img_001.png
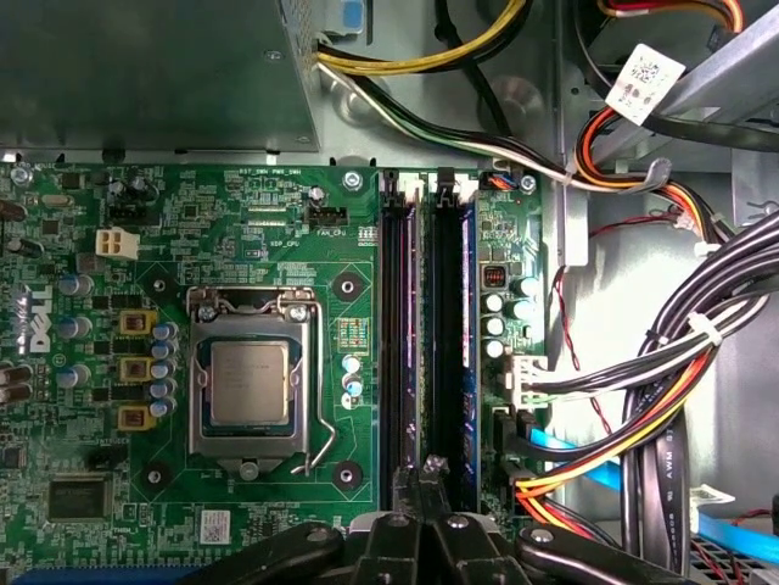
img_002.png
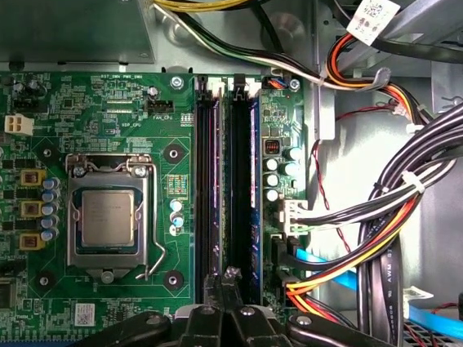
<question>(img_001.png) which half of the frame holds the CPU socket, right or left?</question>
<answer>left</answer>
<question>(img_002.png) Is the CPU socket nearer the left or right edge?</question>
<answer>left</answer>
